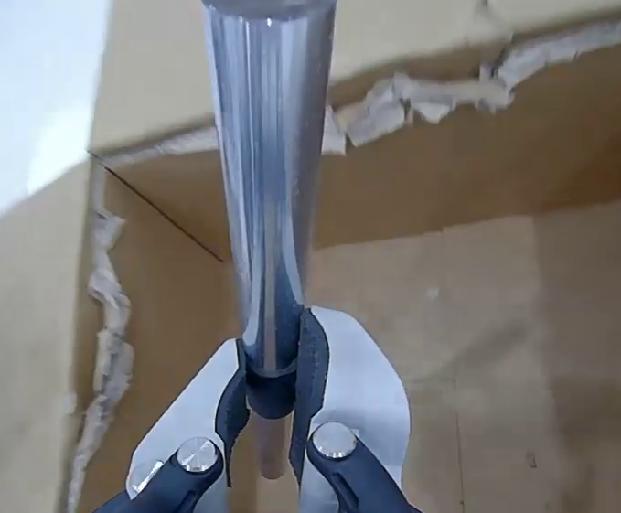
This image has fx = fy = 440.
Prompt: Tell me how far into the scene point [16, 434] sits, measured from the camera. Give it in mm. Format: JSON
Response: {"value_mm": 211}

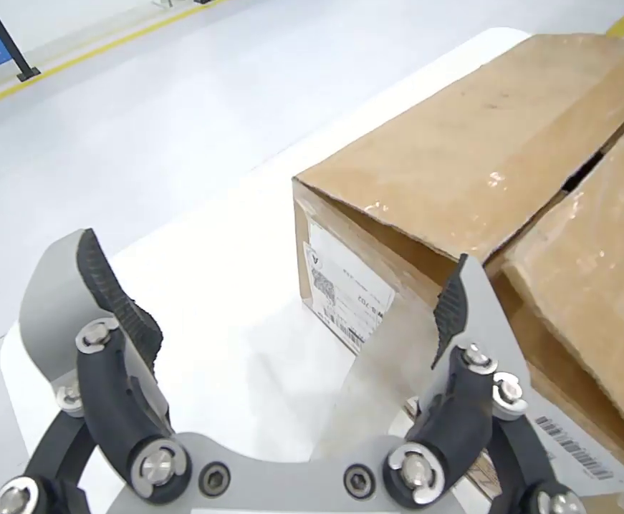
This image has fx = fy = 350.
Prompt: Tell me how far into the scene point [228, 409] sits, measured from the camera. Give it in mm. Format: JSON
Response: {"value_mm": 293}

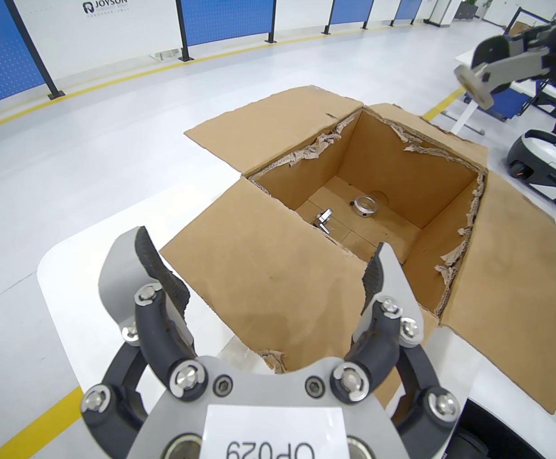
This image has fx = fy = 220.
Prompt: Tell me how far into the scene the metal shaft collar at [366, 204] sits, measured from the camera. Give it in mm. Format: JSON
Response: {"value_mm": 473}

